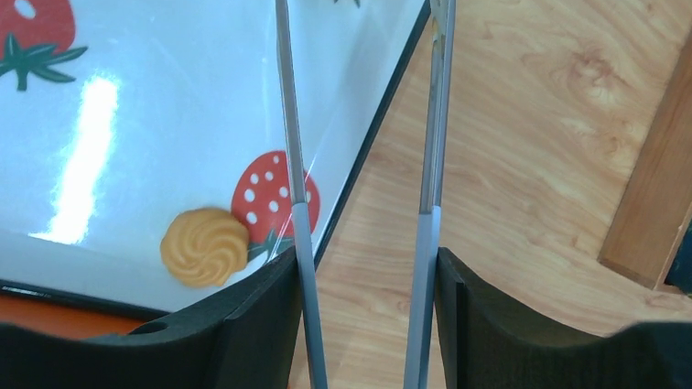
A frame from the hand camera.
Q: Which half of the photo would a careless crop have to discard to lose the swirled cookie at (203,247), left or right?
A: Left
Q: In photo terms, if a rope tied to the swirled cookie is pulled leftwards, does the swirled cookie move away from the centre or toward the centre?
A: Away from the centre
